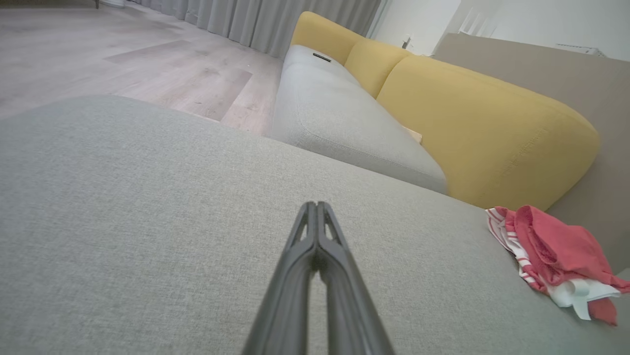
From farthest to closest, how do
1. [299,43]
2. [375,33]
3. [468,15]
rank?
[375,33]
[299,43]
[468,15]

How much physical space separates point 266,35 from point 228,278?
374.8 centimetres

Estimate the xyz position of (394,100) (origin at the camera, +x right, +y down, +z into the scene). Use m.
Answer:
(0.467, -0.512, 1.396)

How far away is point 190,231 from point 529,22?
6.729 feet

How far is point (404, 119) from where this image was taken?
4.043 feet

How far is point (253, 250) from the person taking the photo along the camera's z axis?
0.22m

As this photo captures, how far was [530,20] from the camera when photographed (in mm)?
1335

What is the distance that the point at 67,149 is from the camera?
0.23 m

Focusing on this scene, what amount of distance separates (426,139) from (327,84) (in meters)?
0.50

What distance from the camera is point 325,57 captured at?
1.95 metres

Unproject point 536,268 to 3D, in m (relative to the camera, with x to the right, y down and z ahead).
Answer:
(0.339, 0.124, 0.353)

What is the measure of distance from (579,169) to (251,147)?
37.61 inches

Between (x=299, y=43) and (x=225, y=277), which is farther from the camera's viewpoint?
(x=299, y=43)

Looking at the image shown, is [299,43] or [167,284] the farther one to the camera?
[299,43]

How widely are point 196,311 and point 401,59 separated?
5.840ft

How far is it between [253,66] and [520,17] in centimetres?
216.3

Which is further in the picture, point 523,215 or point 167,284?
point 523,215

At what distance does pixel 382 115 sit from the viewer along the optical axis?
1.03m

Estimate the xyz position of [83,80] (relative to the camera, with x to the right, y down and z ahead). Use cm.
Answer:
(-104.4, -48.8, 103.2)

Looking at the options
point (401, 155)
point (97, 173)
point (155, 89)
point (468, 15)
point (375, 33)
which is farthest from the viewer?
point (375, 33)

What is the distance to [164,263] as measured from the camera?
7.02 inches

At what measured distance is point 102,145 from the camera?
0.25 metres

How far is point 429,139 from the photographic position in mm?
1013
